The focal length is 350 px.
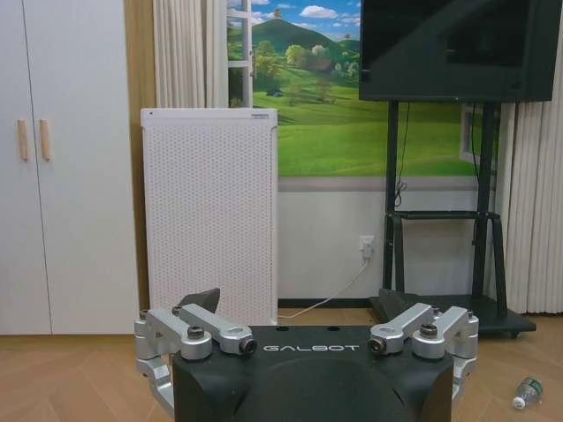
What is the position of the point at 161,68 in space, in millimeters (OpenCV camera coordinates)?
(-583, -693, 1690)

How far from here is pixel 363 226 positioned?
196.5cm

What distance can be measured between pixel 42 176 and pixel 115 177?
0.970 ft

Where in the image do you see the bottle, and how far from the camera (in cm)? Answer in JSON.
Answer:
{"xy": [526, 391], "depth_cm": 116.8}

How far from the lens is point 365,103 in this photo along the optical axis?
1879 millimetres

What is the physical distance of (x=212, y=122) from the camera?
4.533ft

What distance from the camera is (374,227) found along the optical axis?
196.6 centimetres

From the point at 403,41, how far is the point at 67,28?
1.417 m

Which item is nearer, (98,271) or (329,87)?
(98,271)

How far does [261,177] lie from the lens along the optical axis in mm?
1411

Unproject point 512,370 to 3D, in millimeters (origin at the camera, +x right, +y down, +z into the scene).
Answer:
(938, 649, 1388)

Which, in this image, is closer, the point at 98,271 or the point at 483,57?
the point at 98,271

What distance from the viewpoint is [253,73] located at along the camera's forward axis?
6.099 ft

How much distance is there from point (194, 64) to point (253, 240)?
930mm

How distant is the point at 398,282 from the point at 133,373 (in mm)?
1220

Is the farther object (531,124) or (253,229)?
(531,124)

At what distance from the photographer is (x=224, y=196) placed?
1.415 m

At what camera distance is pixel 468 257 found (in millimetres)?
1990
